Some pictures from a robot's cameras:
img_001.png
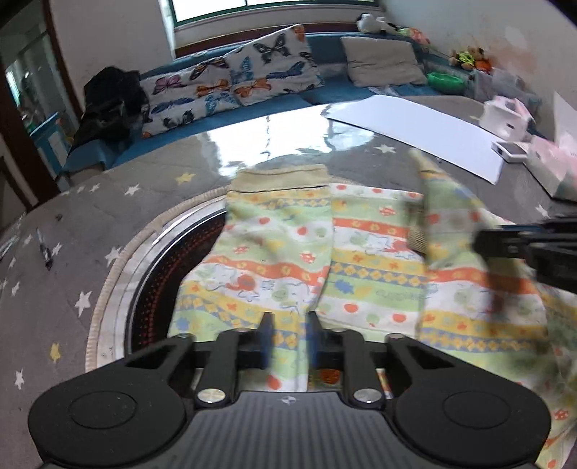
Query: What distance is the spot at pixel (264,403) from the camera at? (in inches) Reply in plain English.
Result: Approximately 2.3 inches.
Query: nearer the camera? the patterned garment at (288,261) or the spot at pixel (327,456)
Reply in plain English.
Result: Looks like the spot at pixel (327,456).
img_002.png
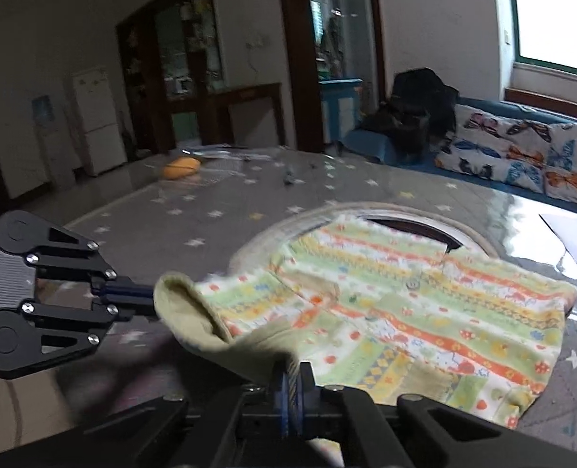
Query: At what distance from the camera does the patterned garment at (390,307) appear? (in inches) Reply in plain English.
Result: Somewhere near 12.7 inches.
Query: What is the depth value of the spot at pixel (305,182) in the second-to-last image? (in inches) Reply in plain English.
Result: 10.6 inches.
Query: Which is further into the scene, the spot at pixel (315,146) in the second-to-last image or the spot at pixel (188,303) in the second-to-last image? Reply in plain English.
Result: Probably the spot at pixel (315,146) in the second-to-last image.
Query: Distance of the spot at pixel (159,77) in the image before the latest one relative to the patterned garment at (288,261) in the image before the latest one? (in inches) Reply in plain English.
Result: Around 69.7 inches, point to point.
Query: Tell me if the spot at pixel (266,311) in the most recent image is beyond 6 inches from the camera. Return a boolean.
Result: true
